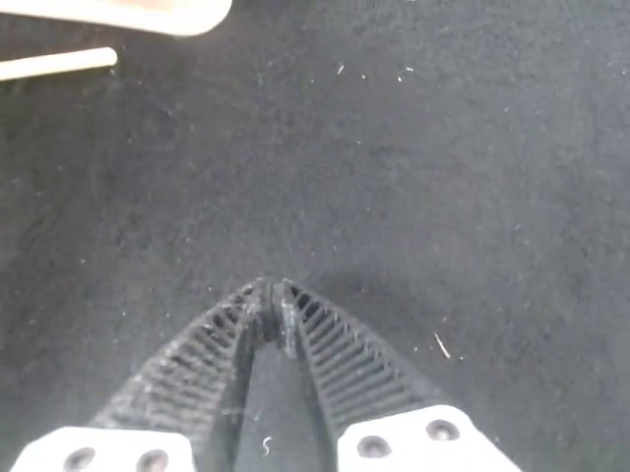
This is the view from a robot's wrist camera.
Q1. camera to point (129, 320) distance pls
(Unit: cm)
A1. approximately 14.4 cm

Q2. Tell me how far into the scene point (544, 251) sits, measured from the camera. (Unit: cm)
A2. approximately 15.9 cm

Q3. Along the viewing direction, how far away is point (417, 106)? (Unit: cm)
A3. approximately 16.5 cm

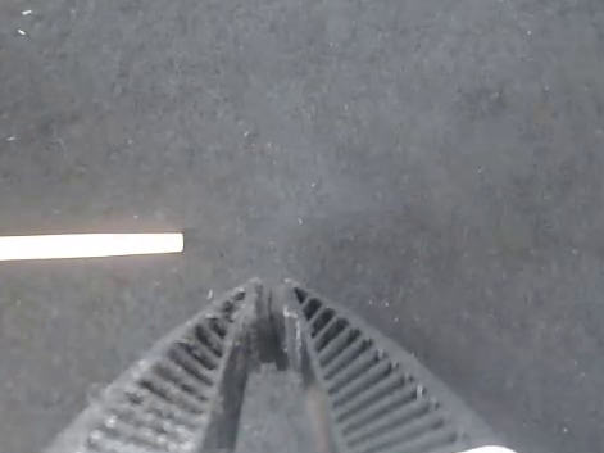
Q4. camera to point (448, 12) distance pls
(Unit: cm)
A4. approximately 15.5 cm

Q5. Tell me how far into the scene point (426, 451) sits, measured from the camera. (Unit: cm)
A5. approximately 8.4 cm

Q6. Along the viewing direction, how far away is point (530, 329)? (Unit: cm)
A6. approximately 14.6 cm

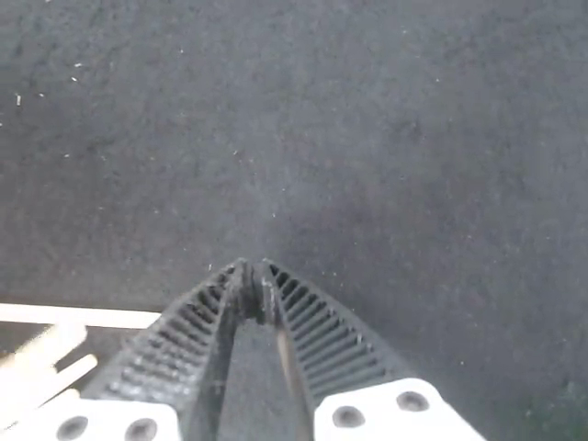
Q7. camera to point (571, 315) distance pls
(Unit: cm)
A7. approximately 14.7 cm

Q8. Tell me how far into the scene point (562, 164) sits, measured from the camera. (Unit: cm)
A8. approximately 15.2 cm

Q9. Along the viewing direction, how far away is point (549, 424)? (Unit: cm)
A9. approximately 14.4 cm

